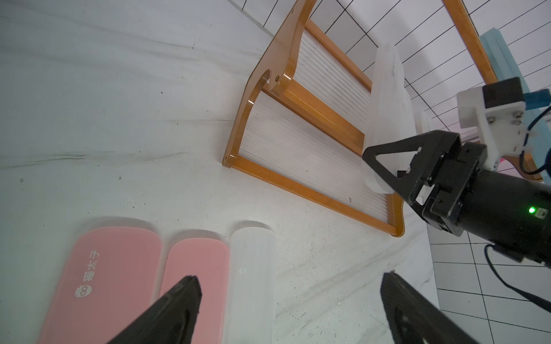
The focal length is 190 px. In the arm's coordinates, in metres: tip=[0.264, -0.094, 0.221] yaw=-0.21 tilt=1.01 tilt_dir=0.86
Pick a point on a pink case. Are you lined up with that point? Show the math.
Pink case: at (104, 291)
Where the gripper would land if lowered straight down: (190, 264)
Error right in the picture ~ -0.075 m
Error up in the picture ~ -0.022 m
Picture right, in the arm's axes = (cos(yaw), sin(yaw)) = (cos(-0.21), sin(-0.21)) = (0.978, -0.208)
Picture up, in the arm's axes = (-sin(yaw), cos(yaw)) = (0.208, 0.978)
Move = error right * picture right + error up * picture up = -0.075 * (0.978, -0.208) + (-0.022) * (0.208, 0.978) = (-0.078, -0.006) m
Target = tip + move = (0.264, -0.094) + (-0.078, -0.006) = (0.186, -0.100) m
Length of the move = sqrt((-0.078)**2 + (-0.006)**2) = 0.078 m
Lined up (within 0.02 m)? 0.078 >= 0.02, so no
